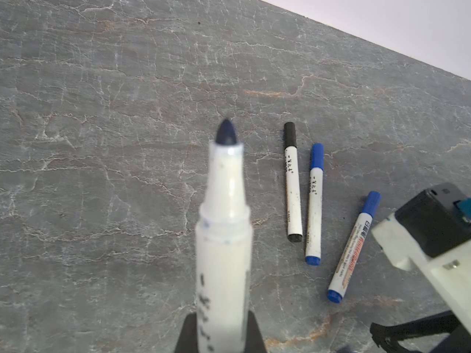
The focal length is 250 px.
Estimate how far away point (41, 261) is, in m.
0.200
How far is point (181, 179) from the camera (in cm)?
25.5
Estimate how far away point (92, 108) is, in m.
0.261
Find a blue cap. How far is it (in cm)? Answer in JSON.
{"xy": [318, 149], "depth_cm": 30.2}
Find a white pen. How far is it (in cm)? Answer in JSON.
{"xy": [225, 230], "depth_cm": 5.3}
